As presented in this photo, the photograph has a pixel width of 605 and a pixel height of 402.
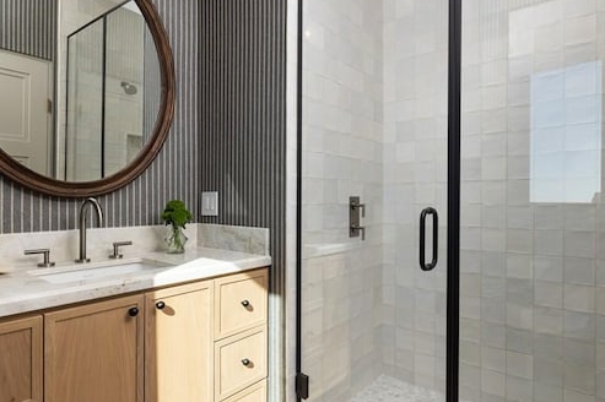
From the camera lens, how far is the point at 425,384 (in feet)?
5.76

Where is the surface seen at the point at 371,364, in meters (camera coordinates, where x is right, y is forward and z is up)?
(0.36, 1.95, -0.84)

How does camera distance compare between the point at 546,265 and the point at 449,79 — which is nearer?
the point at 449,79

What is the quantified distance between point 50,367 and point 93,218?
749 millimetres

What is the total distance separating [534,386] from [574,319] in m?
0.42

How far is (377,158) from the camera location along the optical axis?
1939 millimetres

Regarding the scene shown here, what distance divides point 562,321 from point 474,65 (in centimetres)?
140

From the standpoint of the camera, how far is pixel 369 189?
1932 mm

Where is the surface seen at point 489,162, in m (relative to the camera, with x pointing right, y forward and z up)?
(1.00, 2.00, 0.21)

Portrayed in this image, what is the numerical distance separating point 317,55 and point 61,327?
58.7 inches

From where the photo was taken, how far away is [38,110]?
63.2 inches

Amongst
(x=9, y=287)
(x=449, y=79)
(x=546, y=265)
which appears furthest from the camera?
(x=546, y=265)

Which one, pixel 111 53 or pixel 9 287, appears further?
pixel 111 53

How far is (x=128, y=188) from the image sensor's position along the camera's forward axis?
1.86 metres

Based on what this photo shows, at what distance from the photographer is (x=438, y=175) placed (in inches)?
65.0

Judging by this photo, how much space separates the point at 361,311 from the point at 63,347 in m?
1.27

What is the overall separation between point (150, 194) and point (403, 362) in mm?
1489

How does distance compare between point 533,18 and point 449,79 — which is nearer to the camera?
point 449,79

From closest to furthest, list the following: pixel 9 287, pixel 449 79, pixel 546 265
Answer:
pixel 9 287
pixel 449 79
pixel 546 265

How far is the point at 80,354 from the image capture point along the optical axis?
3.92 ft

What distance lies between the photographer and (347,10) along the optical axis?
195cm

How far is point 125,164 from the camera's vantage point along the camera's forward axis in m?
1.84

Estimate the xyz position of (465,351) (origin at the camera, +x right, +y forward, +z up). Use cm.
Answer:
(87, 199, -80)
